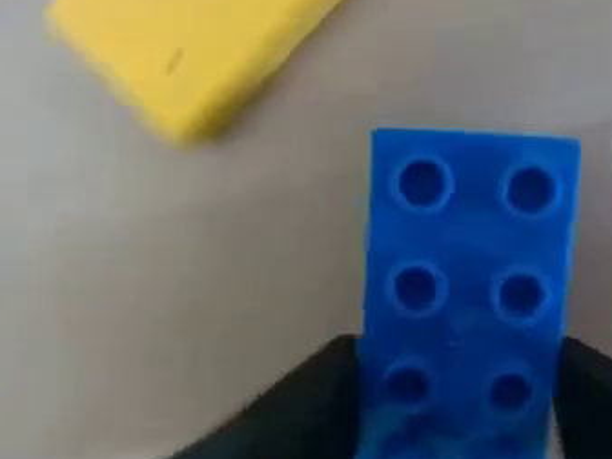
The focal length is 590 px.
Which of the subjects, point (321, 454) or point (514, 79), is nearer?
point (321, 454)

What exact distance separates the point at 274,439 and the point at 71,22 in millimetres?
75

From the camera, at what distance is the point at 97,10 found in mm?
101

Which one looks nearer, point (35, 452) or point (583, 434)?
point (583, 434)

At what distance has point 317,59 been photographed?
105 mm

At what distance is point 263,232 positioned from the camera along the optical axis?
11.0cm

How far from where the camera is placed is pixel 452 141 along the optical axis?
82 millimetres

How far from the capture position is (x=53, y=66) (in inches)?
4.45

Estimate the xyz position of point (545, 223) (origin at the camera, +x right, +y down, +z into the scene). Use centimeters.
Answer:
(3.4, -0.1, 8.0)

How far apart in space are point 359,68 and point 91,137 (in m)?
0.050

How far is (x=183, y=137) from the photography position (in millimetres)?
100

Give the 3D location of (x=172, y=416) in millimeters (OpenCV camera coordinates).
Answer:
(-26, 37, 121)

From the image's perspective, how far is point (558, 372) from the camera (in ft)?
0.301

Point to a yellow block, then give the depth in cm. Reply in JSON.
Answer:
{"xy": [215, 13], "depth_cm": 9.7}

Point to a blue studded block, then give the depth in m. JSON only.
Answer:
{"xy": [463, 312], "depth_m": 0.084}

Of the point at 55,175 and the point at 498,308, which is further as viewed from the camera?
the point at 55,175

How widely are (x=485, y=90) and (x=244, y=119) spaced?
0.043 meters

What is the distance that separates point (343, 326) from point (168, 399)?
0.125ft

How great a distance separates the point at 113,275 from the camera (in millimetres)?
119
